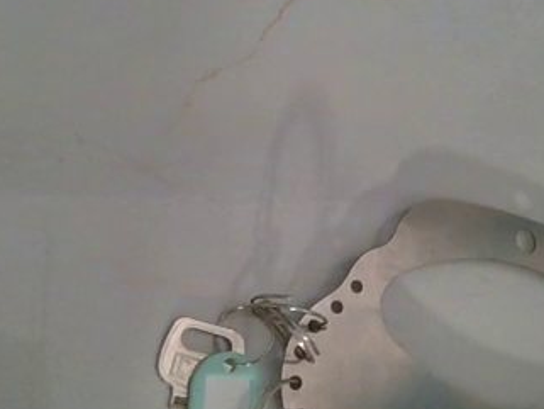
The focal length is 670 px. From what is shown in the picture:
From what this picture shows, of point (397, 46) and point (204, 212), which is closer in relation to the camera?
point (204, 212)

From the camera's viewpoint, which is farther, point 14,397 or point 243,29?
point 243,29

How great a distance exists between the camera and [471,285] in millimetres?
236

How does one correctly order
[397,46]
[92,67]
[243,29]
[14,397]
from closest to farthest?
[14,397], [92,67], [243,29], [397,46]

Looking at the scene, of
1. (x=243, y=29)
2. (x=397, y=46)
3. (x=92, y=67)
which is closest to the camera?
(x=92, y=67)

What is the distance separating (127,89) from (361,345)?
0.11m

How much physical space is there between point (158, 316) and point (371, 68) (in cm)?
11.8

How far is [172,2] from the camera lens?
8.57 inches

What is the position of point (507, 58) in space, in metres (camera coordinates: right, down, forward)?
(0.095, -0.058, 0.269)

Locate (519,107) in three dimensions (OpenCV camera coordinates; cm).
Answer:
(9.8, -3.8, 26.5)

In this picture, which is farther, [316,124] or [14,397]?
[316,124]

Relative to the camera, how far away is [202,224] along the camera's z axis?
20.3cm

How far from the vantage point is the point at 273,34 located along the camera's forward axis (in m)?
0.23

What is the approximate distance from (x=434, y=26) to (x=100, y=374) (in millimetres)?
177

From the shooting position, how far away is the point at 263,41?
0.745 feet

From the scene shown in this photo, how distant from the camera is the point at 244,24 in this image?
226 millimetres

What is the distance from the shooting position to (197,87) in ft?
0.70

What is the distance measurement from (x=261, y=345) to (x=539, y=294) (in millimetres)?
112

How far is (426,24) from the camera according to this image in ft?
0.84

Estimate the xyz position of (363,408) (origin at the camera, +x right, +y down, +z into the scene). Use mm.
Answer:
(29, 64, 208)

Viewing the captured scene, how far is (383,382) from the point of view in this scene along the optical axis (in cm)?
21.3

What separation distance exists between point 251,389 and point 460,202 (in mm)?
102

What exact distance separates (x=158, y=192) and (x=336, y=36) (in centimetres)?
8.9
